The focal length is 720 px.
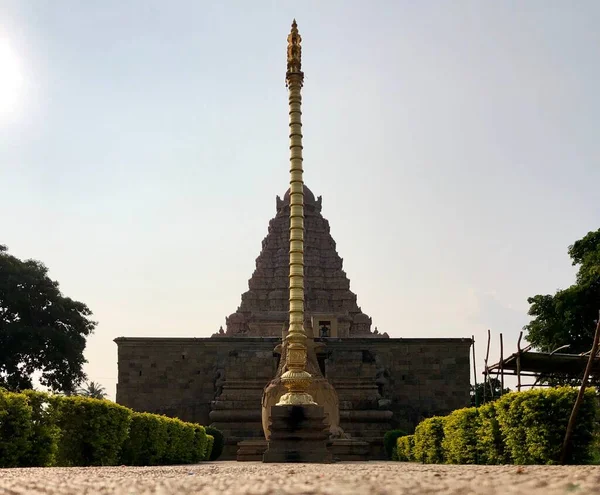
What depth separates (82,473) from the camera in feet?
19.4

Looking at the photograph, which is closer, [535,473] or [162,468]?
[535,473]

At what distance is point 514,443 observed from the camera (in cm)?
1122

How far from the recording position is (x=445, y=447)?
51.6 feet

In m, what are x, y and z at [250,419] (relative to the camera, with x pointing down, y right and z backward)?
(7.04, -2.02, -29.55)

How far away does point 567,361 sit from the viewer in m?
19.4

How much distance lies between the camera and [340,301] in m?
51.0

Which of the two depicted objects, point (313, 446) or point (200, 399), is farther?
point (200, 399)

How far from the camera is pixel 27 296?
122 ft

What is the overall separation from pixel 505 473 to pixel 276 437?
11.1 meters

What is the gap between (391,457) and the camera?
27.2 meters

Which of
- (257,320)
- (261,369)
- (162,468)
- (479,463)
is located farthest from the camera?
(257,320)

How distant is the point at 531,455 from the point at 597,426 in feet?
3.52

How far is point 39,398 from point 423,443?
1051 centimetres

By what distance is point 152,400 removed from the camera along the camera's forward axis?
109ft

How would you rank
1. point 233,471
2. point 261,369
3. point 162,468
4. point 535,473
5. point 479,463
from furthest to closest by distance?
point 261,369 → point 479,463 → point 162,468 → point 233,471 → point 535,473

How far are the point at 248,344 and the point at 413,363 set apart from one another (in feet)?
25.6

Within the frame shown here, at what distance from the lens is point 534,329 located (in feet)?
112

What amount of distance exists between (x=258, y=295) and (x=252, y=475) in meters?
46.6

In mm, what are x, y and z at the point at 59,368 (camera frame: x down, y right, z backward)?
(6329, -12580, -37781)

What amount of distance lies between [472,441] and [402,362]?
2007 cm

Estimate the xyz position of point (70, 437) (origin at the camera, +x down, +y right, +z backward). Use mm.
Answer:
(3403, -4111, -12938)

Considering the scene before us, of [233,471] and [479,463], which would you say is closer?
[233,471]
